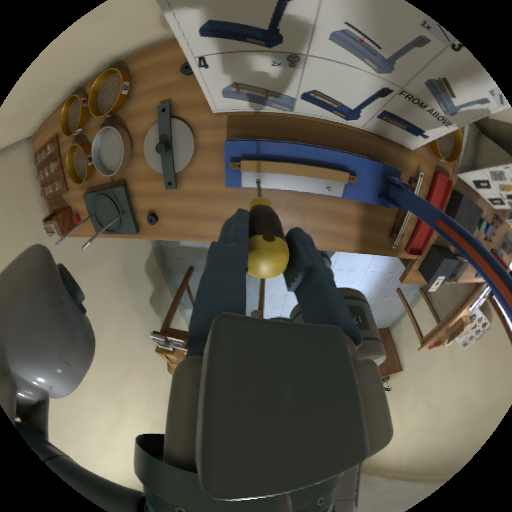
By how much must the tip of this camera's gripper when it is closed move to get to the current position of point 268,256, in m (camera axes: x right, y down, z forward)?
(0.017, 0.025, -0.038)

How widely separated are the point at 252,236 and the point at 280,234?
0.021 metres

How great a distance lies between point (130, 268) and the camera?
1089 mm

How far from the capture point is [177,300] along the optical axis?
1273 millimetres

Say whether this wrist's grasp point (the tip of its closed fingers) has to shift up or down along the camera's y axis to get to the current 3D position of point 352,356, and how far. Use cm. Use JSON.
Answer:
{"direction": "down", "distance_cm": 7.3}

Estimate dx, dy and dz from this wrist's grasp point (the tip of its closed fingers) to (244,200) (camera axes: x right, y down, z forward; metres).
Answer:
(-0.014, -0.092, 0.211)

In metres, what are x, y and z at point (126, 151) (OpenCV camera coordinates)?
(-0.280, -0.226, 0.267)

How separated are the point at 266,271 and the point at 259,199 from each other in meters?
0.092

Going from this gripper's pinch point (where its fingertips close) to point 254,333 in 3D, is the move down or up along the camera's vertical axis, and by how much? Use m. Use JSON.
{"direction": "down", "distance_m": 0.038}

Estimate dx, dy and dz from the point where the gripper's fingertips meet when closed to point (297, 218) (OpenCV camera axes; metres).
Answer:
(0.100, -0.058, 0.228)

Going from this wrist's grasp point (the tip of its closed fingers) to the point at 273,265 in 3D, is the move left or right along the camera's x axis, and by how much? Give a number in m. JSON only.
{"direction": "right", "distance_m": 0.021}

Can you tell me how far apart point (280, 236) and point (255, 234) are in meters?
0.018

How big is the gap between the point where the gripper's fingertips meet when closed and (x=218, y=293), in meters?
0.090

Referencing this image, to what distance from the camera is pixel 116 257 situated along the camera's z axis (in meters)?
0.932

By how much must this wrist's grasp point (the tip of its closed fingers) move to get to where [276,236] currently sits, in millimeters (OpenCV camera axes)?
(24, 11, -28)

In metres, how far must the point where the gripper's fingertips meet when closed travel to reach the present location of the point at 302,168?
0.169

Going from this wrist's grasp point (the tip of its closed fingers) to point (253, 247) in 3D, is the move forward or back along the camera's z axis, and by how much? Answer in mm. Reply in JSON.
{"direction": "back", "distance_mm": 37}

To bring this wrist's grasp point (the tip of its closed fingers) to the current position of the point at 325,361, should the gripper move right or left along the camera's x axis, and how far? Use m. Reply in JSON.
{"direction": "right", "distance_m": 0.023}

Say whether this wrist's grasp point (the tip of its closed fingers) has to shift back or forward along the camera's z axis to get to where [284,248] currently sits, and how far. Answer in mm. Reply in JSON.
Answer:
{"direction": "back", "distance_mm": 34}

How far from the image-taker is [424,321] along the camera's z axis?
146.0 cm
